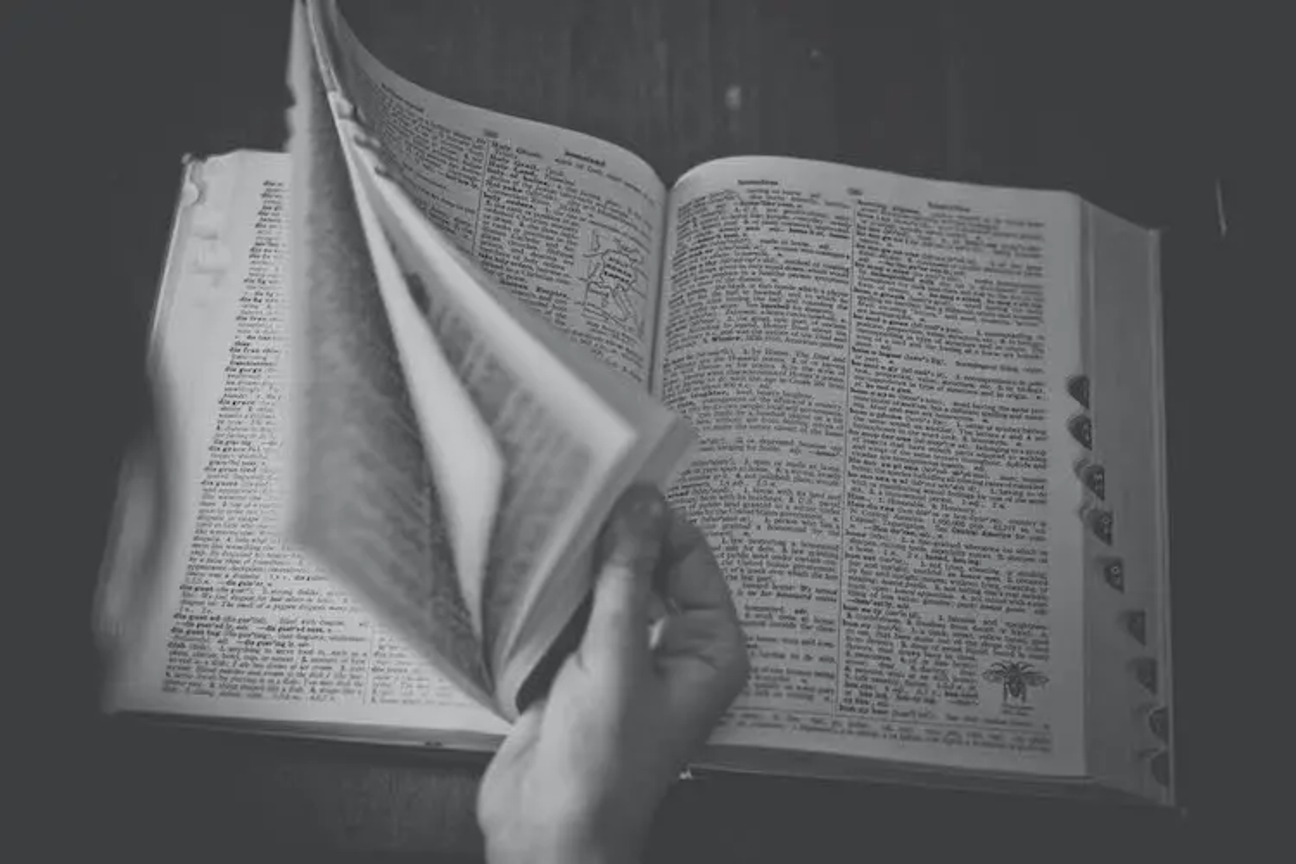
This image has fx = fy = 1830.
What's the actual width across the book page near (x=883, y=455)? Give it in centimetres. Looks like 16 cm.
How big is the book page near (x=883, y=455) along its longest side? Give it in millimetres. Maybe 240 mm.
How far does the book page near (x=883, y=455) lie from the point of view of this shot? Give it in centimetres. The book page near (x=883, y=455) sits about 71 cm away.
